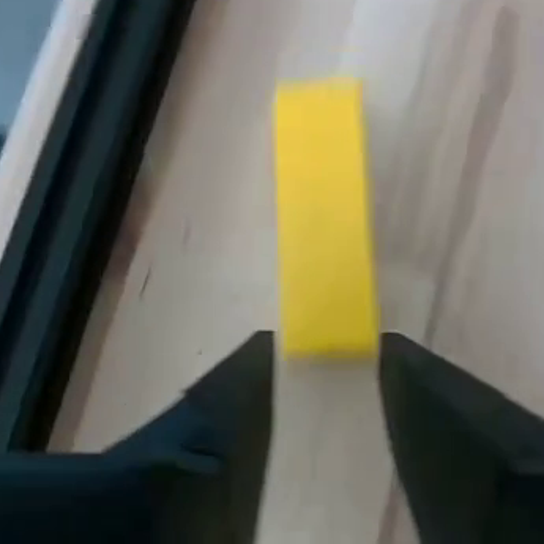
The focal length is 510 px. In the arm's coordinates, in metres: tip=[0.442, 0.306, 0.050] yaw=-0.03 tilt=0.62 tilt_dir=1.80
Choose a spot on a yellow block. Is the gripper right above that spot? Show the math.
Yellow block: at (325, 213)
Spot straight below the gripper: (329, 354)
Gap right in the picture ≈ 0.001 m
Gap up in the picture ≈ 0.027 m
Picture right, in the arm's axes = (cos(yaw), sin(yaw)) = (cos(-0.03), sin(-0.03)) = (1.000, -0.030)
Picture up, in the arm's axes = (-sin(yaw), cos(yaw)) = (0.030, 1.000)
Move = gap right × picture right + gap up × picture up = 0.001 × (1.000, -0.030) + 0.027 × (0.030, 1.000) = (0.002, 0.027) m
New position = tip + move = (0.442, 0.306) + (0.002, 0.027) = (0.444, 0.333) m
Distance to move = √(0.002² + 0.027²) = 0.027 m
Lined up (within 0.02 m)? 0.027 ≥ 0.02, so no
